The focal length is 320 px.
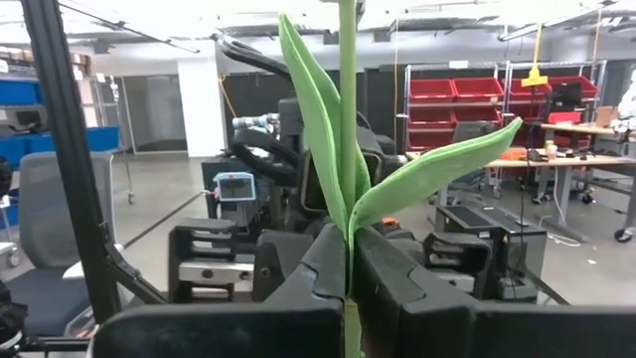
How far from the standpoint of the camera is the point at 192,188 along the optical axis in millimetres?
4812

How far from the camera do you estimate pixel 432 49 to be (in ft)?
15.130

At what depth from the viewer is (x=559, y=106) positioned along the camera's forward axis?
3.862 m

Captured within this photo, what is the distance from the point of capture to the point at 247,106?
15.169 ft

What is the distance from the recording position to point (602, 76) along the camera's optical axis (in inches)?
153.61

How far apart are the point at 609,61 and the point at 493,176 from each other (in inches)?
78.67

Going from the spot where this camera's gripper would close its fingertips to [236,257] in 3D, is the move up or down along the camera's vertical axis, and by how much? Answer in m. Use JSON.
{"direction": "down", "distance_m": 0.025}

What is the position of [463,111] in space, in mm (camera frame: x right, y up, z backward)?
(1856, 883, -4102)

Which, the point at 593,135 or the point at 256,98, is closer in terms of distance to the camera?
the point at 593,135

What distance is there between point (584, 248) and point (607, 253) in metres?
0.150

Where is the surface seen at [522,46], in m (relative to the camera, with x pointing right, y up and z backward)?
(2.905, 1.921, -4.541)

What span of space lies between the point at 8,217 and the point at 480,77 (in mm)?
5436

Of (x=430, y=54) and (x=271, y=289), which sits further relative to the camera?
(x=430, y=54)

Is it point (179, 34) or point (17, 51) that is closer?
point (17, 51)

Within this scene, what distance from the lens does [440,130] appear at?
13.739 feet

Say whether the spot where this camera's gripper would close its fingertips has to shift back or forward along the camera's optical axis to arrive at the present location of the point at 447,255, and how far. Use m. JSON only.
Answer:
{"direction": "forward", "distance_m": 0.082}

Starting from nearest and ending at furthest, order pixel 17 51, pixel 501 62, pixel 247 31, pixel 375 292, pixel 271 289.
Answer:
pixel 375 292, pixel 271 289, pixel 17 51, pixel 501 62, pixel 247 31

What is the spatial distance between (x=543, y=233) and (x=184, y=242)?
2.319 meters

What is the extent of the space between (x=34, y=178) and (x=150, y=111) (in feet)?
12.113

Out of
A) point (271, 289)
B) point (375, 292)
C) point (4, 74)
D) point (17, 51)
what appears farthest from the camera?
point (17, 51)

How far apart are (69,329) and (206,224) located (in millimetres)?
1554

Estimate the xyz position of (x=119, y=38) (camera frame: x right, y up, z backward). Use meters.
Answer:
(-2.773, 1.978, -4.414)

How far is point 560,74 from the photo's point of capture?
424.4cm

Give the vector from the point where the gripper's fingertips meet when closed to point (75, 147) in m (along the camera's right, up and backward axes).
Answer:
(-0.392, 0.070, -0.386)

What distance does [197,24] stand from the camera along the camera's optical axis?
4.588m

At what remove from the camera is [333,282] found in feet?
0.214

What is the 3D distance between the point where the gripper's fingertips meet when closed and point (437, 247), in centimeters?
10.2
